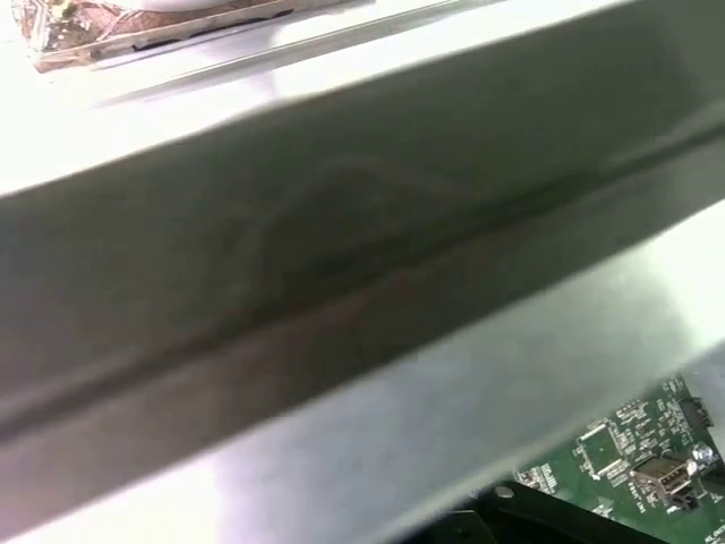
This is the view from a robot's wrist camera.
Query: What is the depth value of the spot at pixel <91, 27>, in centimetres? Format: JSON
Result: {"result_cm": 18.5}
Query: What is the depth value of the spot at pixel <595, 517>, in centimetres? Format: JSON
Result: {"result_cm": 9.9}
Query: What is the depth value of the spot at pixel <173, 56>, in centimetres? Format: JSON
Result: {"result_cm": 19.4}
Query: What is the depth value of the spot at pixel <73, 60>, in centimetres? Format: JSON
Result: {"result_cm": 18.5}
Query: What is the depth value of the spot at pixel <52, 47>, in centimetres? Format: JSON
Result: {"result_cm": 18.2}
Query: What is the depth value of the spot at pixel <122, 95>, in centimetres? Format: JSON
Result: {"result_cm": 18.9}
